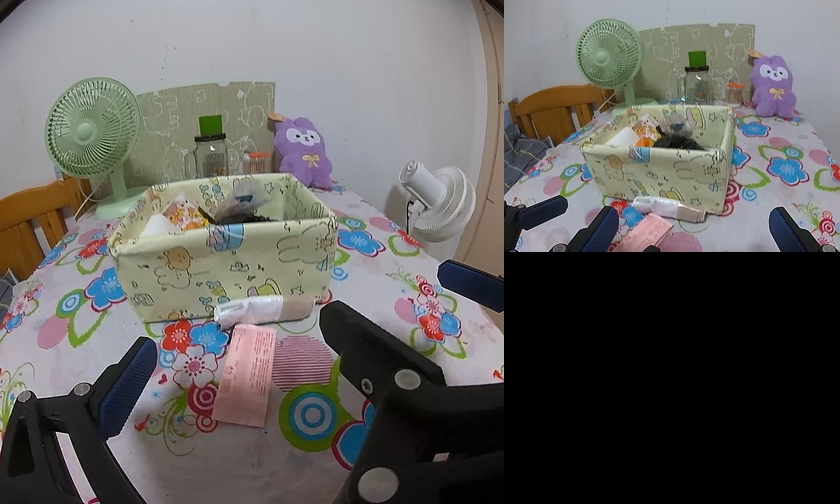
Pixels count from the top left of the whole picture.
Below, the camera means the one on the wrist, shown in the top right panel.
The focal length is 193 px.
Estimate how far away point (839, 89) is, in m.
0.551
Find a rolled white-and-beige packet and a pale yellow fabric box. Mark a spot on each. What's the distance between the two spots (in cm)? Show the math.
Rolled white-and-beige packet: at (669, 208), depth ≈ 22.8 cm
Pale yellow fabric box: at (664, 172), depth ≈ 22.1 cm
Offset in the image plane ≈ 4.5 cm
Depth offset = 22.8 - 22.1 = 0.7 cm
Distance = √(offset in the image plane² + depth offset²) = √(4.5² + 0.7²) = 4.6 cm
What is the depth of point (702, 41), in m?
0.583
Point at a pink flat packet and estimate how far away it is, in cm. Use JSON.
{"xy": [642, 238], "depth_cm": 21.1}
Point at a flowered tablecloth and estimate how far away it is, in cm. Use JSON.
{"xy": [752, 230], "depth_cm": 22.1}
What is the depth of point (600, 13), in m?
0.553
